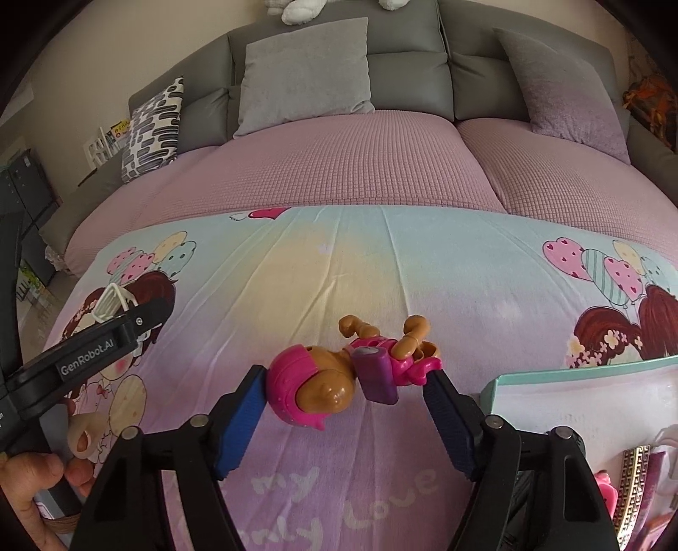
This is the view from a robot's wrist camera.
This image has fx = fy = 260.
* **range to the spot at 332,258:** 22.0 cm
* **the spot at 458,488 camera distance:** 10.4 cm
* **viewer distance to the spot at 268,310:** 19.9 cm
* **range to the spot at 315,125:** 50.7 cm
